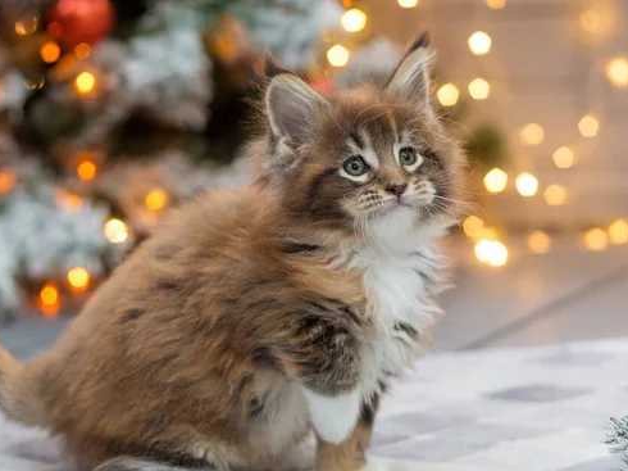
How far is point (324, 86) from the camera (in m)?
1.891
